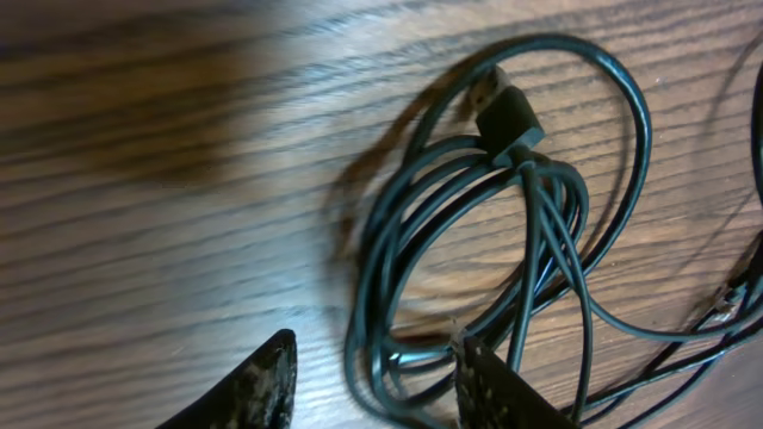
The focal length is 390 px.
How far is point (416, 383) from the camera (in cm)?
17.2
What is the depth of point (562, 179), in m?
0.14
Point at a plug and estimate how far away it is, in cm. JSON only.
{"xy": [509, 126], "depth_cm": 11.6}
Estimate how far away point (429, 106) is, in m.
0.12
